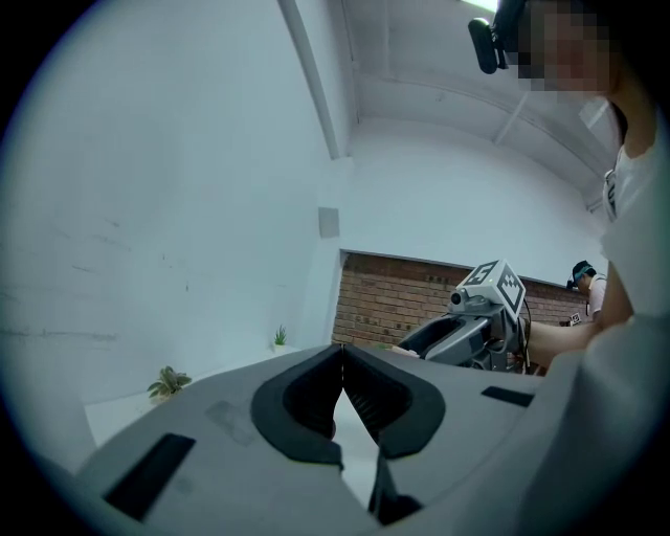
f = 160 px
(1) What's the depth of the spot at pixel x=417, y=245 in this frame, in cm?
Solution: About 105.5 centimeters.
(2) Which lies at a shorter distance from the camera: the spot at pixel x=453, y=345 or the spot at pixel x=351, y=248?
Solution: The spot at pixel x=453, y=345.
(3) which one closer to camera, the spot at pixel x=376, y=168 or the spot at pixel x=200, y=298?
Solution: The spot at pixel x=200, y=298.
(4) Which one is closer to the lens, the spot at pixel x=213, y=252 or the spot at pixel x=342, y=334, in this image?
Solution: The spot at pixel x=213, y=252.
